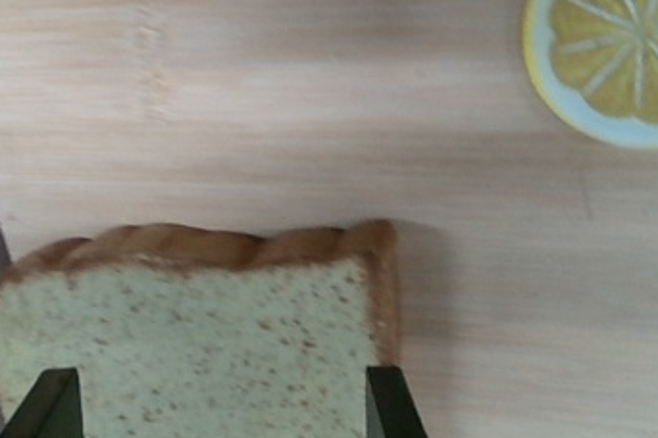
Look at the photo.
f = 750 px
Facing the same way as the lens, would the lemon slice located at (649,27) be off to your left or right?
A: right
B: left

A

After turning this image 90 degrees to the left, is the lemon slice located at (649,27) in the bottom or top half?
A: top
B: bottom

A

